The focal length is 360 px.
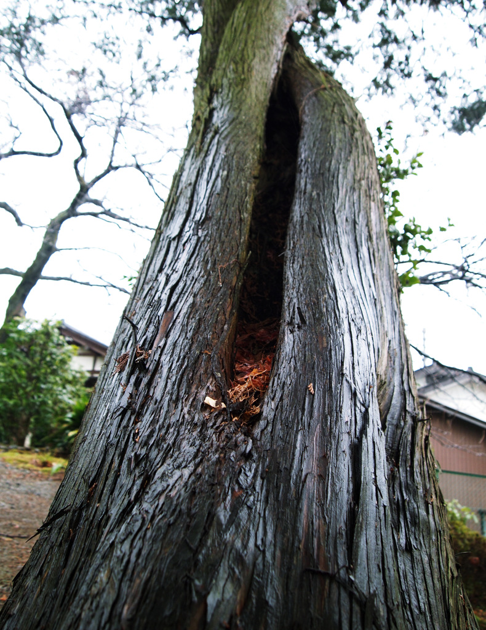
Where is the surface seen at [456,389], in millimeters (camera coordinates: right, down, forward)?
(9548, 3321, 16266)

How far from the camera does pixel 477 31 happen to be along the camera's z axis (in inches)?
192

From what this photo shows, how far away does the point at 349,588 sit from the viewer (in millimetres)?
1011

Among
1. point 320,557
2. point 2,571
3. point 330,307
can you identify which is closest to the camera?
point 320,557

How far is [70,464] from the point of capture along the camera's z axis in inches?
62.0

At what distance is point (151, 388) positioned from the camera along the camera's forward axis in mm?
1473

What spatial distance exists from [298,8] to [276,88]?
1433 mm

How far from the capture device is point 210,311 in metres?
1.72

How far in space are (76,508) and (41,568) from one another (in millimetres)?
194

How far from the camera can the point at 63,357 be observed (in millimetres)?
9500

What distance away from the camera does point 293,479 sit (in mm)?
1187

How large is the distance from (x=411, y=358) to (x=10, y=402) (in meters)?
9.30

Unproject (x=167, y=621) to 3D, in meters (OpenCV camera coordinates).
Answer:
(-0.19, 0.75, 0.89)

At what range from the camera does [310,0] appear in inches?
171

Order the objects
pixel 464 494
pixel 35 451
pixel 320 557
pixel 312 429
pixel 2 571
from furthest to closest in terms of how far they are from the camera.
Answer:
pixel 464 494, pixel 35 451, pixel 2 571, pixel 312 429, pixel 320 557

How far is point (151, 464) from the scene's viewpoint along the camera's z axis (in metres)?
1.23

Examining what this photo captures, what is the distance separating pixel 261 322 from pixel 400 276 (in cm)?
168

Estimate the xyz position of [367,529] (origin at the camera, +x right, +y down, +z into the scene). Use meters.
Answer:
(0.40, 0.69, 1.16)

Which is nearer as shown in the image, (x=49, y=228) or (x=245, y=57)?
(x=245, y=57)

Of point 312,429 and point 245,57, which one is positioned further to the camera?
point 245,57

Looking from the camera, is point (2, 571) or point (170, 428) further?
point (2, 571)

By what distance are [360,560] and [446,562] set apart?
491 millimetres

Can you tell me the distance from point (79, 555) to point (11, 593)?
339 mm
